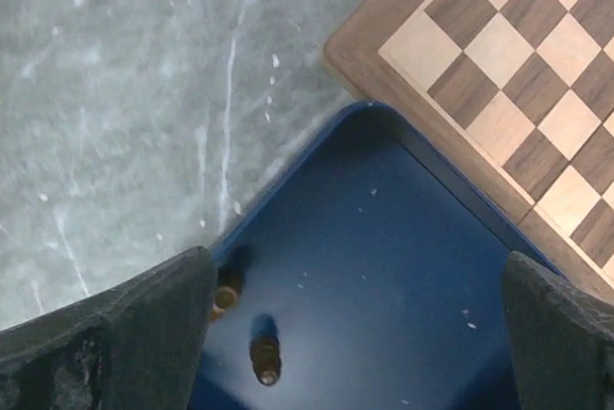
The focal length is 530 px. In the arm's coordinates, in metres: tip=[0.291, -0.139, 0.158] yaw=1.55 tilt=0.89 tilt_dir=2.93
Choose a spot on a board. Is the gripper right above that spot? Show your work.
Board: at (591, 42)
Where the gripper would land: (304, 218)
Offset right in the image ≈ 0.160 m
Offset up in the image ≈ 0.101 m
Image right, in the arm's axes = (cos(yaw), sin(yaw)) = (cos(1.55), sin(1.55)) = (0.021, 1.000)
Image up, in the arm's axes = (-sin(yaw), cos(yaw)) = (-1.000, 0.021)
Move = offset right * image right + offset up * image up = 0.160 * (0.021, 1.000) + 0.101 * (-1.000, 0.021) = (-0.098, 0.162) m
New position = tip + move = (0.291, -0.139) + (-0.098, 0.162) = (0.193, 0.023) m
Distance to move = sqrt((-0.098)^2 + 0.162^2) = 0.189 m
Lined up (within 0.02 m)? 0.189 >= 0.02, so no
